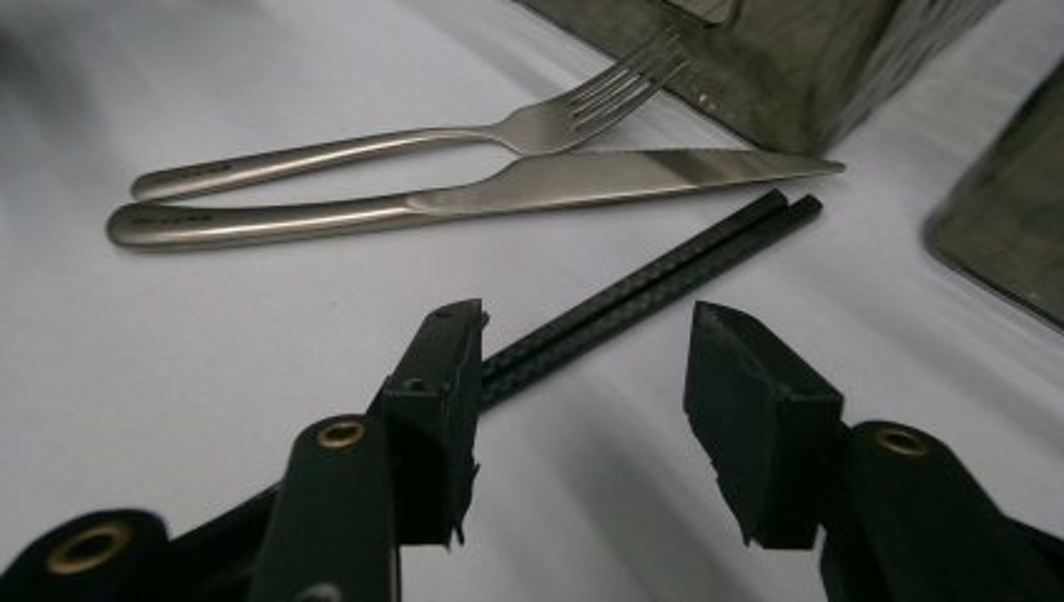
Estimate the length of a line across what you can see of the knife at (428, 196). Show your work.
True size ≈ 21.7 cm
Endpoints: (108, 234), (789, 155)
Apparent size = √((789 − 108)² + (234 − 155)²) = 686 px
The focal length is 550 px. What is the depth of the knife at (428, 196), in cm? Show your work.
Depth = focal length × true size ÷ apparent size = 550 × 21.7 ÷ 686 = 17.4 cm
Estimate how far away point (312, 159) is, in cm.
18.6
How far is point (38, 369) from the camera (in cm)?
16.4
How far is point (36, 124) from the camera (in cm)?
22.1
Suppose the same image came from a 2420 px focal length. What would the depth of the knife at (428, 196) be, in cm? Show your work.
Depth = focal length × true size ÷ apparent size = 2420 × 21.7 ÷ 686 = 76.6 cm
